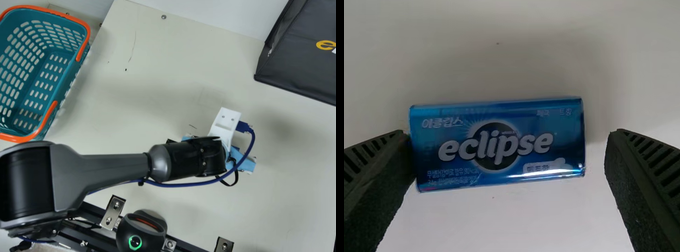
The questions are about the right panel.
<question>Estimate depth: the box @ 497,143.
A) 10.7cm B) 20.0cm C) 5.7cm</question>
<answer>A</answer>
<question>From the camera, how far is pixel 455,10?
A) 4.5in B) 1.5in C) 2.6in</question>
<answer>A</answer>
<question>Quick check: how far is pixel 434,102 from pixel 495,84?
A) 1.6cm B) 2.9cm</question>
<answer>B</answer>
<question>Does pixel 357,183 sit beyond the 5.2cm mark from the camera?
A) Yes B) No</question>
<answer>A</answer>
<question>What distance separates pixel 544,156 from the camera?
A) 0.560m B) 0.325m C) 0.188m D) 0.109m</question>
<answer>D</answer>
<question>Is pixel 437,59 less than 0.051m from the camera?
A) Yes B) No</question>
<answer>B</answer>
